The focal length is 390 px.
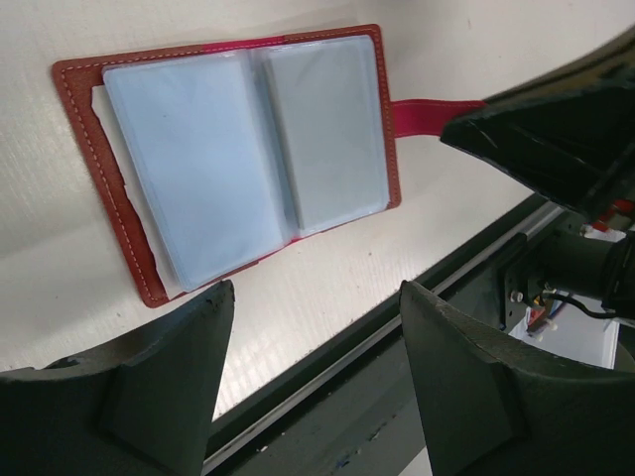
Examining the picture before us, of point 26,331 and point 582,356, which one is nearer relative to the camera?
point 26,331

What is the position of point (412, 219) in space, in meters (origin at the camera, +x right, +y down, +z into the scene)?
(0.067, -0.018, 0.283)

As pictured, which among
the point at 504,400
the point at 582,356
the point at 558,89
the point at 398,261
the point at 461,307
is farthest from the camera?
the point at 582,356

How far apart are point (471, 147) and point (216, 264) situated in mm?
148

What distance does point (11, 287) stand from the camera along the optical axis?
14.2 cm

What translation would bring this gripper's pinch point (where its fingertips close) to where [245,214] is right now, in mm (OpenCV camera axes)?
(-34, -31, 37)

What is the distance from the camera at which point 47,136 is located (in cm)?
14.0

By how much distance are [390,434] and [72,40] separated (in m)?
0.32

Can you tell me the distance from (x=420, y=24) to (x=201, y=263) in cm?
20.3

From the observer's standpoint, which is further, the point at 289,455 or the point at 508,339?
the point at 289,455

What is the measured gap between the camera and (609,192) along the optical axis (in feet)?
0.58

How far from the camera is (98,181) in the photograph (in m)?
0.15

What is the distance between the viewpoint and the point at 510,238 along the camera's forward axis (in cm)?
38.5

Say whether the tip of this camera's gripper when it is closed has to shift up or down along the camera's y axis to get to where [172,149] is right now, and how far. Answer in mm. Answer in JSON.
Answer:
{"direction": "up", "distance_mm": 56}

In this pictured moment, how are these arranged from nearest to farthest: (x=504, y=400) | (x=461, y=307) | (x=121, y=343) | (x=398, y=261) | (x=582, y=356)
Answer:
(x=504, y=400)
(x=121, y=343)
(x=398, y=261)
(x=461, y=307)
(x=582, y=356)

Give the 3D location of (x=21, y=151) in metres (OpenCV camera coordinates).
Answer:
(-0.105, -0.033, 0.136)

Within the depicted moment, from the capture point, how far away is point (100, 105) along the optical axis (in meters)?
0.15

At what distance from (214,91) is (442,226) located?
208mm

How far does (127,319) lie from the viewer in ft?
0.56

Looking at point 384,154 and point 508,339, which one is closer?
point 508,339

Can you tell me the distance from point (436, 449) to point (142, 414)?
7.5cm

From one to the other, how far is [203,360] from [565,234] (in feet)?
1.39

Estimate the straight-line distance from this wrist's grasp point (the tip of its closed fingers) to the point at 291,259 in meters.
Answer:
0.07

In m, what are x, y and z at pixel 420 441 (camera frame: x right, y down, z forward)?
(0.090, 0.177, 0.346)

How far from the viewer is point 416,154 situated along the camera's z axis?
0.27m

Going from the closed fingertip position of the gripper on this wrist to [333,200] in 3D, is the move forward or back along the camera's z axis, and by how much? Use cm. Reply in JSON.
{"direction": "forward", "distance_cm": 6.8}

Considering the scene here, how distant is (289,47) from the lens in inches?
7.23
